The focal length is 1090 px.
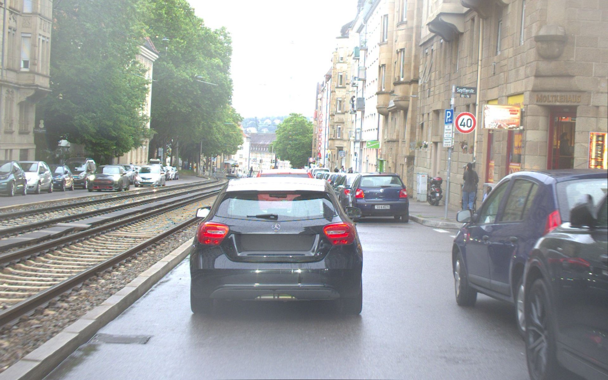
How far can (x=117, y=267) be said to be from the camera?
51.7 ft

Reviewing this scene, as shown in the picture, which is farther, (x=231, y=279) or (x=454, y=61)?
(x=454, y=61)

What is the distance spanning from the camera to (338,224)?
34.2 ft

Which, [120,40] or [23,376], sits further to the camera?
[120,40]

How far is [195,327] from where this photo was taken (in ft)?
34.0

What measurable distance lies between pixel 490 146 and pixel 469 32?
30.1 ft

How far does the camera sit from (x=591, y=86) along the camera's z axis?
28.7 meters

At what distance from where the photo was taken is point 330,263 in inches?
413

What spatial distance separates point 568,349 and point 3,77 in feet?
182

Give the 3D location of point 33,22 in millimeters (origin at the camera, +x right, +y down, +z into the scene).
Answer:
(-16069, -9726, 65009)

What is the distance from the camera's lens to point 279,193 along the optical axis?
1059 centimetres

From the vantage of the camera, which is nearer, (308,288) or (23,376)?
(23,376)

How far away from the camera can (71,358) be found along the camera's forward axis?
826cm

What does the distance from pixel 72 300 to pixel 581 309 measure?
7.09m

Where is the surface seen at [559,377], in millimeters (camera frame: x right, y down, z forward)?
(1662, 1228, 7012)

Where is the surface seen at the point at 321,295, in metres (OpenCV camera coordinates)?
(0.19, 1.03, 10.35)

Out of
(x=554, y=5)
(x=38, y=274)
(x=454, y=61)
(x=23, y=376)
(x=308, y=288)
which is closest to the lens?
(x=23, y=376)

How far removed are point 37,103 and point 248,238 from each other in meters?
60.2

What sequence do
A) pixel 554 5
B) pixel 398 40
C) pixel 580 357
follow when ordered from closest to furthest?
pixel 580 357, pixel 554 5, pixel 398 40

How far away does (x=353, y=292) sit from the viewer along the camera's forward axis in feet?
33.9

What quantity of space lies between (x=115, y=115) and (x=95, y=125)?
1888 mm

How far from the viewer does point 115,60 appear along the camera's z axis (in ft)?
231

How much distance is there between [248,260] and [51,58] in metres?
58.6
